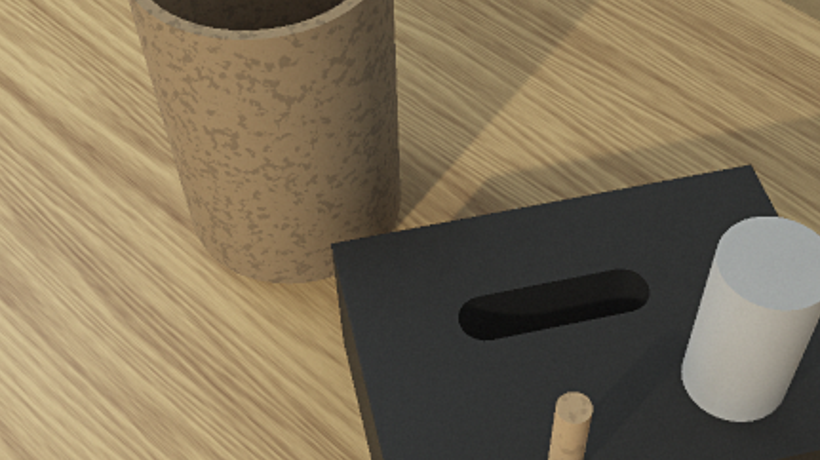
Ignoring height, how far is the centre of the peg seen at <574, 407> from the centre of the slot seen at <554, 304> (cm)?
5
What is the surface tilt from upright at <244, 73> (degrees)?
0
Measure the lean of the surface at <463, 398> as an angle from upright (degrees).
90
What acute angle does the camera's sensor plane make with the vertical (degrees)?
50
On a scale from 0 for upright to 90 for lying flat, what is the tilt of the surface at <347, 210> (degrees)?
1
